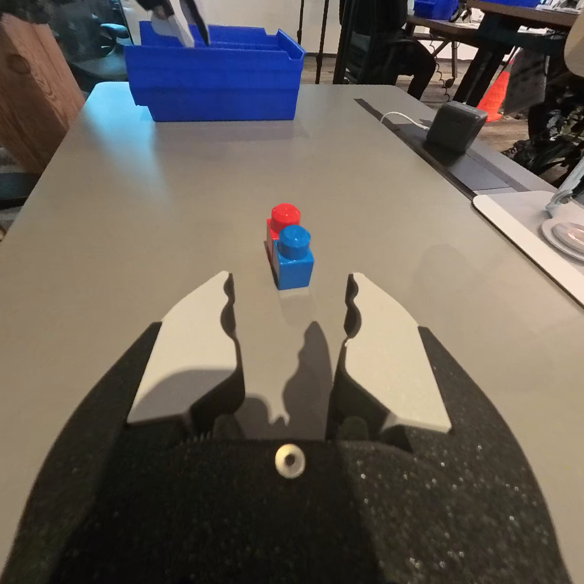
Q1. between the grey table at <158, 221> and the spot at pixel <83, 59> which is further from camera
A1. spot at pixel <83, 59>

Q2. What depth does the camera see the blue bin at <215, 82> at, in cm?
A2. 41.4

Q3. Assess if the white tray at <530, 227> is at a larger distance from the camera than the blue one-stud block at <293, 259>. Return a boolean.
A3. True

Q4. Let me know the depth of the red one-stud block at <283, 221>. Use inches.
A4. 8.6

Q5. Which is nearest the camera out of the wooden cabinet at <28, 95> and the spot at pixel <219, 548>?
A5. spot at pixel <219, 548>

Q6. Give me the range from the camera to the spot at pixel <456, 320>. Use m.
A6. 0.233

